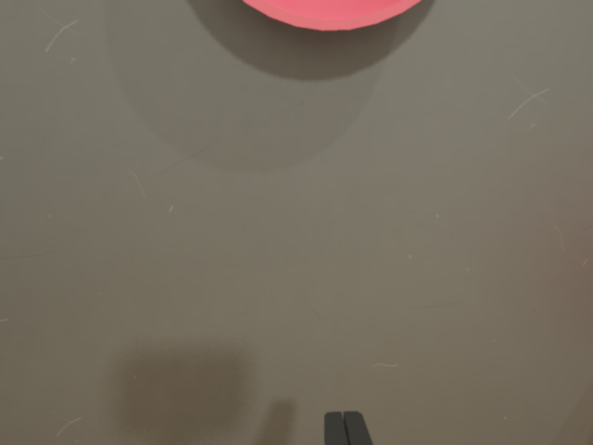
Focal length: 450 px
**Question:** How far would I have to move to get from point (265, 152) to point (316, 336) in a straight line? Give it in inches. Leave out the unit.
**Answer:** 3.3

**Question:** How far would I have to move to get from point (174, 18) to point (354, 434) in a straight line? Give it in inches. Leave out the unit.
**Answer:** 5.7

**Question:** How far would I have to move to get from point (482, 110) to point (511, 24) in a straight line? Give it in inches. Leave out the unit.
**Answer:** 1.2

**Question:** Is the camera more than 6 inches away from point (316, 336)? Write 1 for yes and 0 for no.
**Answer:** 1

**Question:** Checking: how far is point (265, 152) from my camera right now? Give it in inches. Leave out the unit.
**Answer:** 6.9

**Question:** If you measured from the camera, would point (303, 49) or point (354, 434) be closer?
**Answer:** point (354, 434)

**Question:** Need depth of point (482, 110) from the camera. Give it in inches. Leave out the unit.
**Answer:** 6.7

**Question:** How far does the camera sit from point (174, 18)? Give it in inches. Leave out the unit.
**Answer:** 6.3

